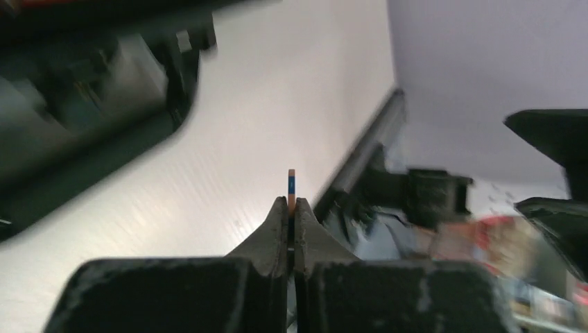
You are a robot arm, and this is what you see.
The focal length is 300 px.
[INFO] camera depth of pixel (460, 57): 60.2 centimetres
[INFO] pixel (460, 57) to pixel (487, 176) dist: 29.9 centimetres
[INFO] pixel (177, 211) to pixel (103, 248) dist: 5.0 centimetres
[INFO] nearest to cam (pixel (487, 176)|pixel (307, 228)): Pixel (307, 228)
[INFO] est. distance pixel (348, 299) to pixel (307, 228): 6.8 centimetres
